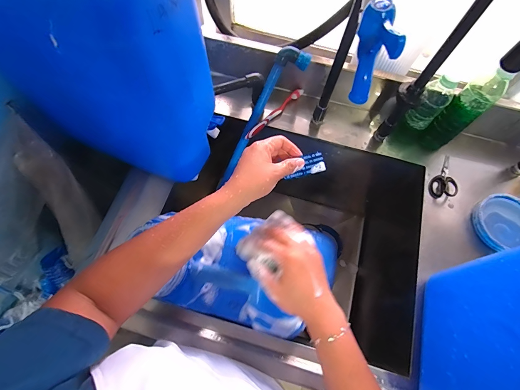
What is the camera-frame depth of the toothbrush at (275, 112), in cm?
68.0
